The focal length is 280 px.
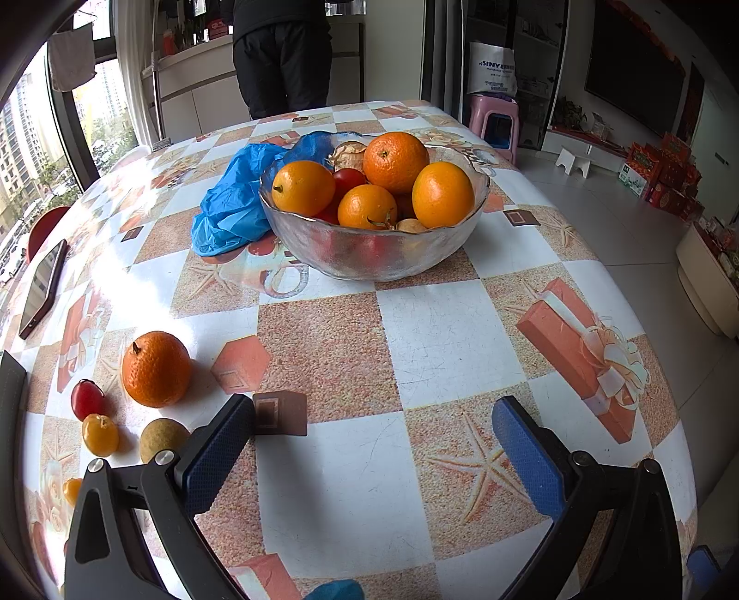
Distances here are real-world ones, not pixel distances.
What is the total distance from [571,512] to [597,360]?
4.28 inches

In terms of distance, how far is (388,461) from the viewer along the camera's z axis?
0.100 meters

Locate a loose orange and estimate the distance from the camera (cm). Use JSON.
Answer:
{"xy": [156, 368], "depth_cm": 9.3}

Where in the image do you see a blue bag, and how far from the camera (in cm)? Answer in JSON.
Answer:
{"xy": [232, 203], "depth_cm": 16.2}

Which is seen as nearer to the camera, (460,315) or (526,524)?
(526,524)

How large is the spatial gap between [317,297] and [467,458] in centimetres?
10.7

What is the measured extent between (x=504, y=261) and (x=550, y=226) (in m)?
0.067

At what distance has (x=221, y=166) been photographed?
266 millimetres

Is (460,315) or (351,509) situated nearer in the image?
(351,509)

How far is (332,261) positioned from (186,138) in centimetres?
163.3

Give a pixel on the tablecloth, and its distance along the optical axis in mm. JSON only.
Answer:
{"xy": [438, 332], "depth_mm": 135}

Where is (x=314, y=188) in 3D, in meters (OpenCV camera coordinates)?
(-0.030, -0.066, 0.135)

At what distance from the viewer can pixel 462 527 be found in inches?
3.25

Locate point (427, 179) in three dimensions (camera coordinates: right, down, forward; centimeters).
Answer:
(2.7, -6.8, 12.8)

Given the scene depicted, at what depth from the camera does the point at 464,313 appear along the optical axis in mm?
142

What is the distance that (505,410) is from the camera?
94mm

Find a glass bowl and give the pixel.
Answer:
[374, 250]

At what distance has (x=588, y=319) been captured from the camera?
0.432ft

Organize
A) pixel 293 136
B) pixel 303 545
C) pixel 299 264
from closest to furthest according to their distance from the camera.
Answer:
1. pixel 303 545
2. pixel 299 264
3. pixel 293 136

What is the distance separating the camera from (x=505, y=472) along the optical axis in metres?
0.094

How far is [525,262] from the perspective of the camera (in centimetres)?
16.0
